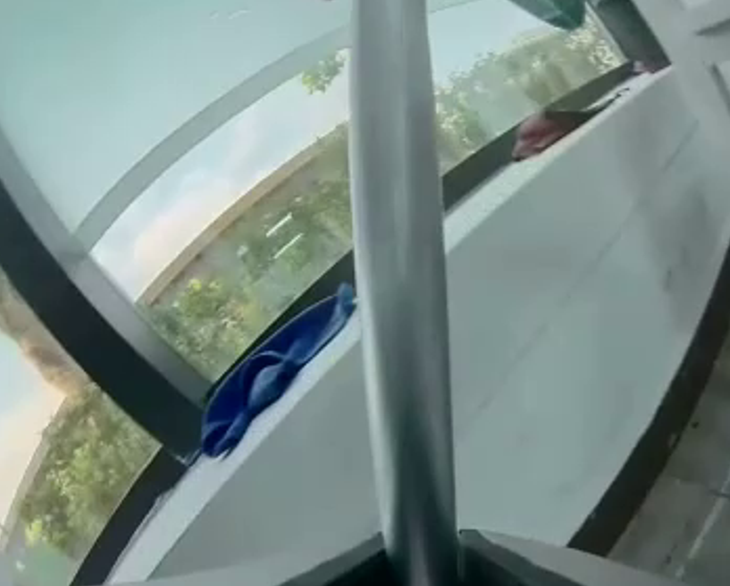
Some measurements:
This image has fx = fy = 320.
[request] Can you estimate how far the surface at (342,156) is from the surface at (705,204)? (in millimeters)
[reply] About 606 millimeters
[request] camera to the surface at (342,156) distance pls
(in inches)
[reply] About 23.5 inches
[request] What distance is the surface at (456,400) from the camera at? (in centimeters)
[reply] About 20.0 centimeters
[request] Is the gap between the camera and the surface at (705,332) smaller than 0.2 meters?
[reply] No
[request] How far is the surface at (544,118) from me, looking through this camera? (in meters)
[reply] About 0.386 meters
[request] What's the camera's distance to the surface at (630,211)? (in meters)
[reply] About 0.260 meters
